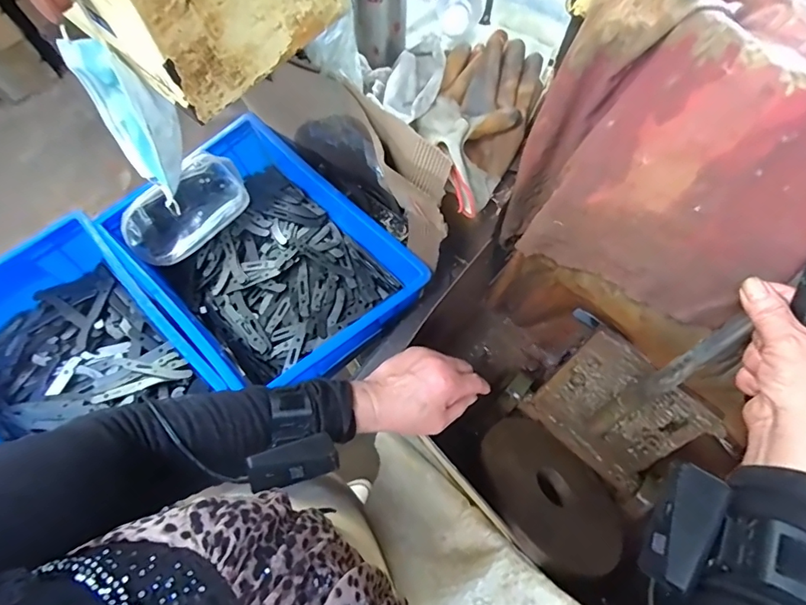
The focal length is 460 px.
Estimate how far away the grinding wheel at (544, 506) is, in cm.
56.2
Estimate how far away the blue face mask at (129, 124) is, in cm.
47.0
